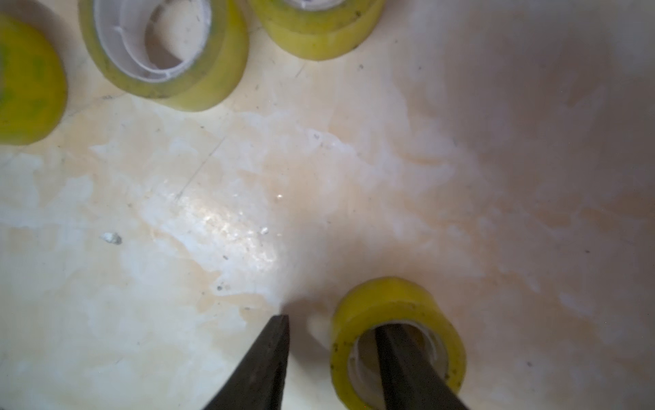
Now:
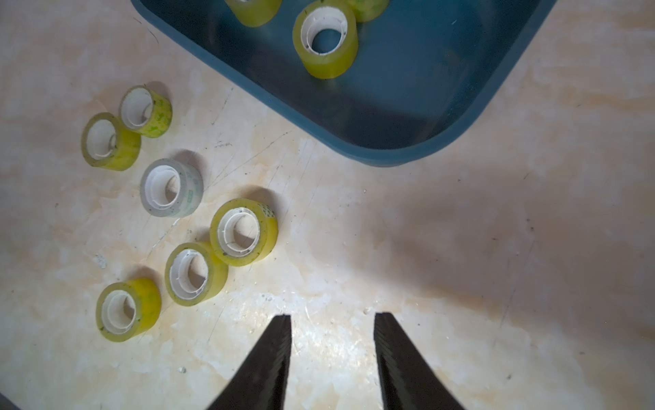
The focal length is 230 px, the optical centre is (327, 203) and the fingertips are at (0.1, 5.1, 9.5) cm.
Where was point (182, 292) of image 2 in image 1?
[127, 62]
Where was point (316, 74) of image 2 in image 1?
out of view
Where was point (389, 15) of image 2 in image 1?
out of view
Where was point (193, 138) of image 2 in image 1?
out of view
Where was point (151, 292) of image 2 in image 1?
[41, 58]
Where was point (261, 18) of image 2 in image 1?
out of view
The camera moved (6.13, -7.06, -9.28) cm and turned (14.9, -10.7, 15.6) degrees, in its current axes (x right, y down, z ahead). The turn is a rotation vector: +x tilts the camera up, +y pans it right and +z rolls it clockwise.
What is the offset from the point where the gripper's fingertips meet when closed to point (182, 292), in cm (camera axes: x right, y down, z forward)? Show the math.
In image 1: (127, 62)
Lens distortion: small, but non-square pixels can throw off triangulation
Depth ≈ 18.3 cm
Right of the camera ≈ -11.6 cm
Down from the camera ≈ 6.7 cm
Offset = (right, down, depth) − fingertips = (-11.6, 6.7, 18.3) − (0.1, 5.1, 9.5) = (-11.7, 1.6, 8.8) cm
If I closed now, would that point be between the fingertips? no
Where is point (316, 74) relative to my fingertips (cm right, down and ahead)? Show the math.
In image 1: out of view, so can't triangulate
Depth ≈ 18.6 cm
Right of the camera ≈ -0.9 cm
Down from the camera ≈ -9.7 cm
Offset = (right, down, depth) − fingertips = (-0.9, -9.7, 18.6) − (0.1, 5.1, 9.5) = (-1.0, -14.8, 9.1) cm
If I closed now, would that point be between the fingertips? no
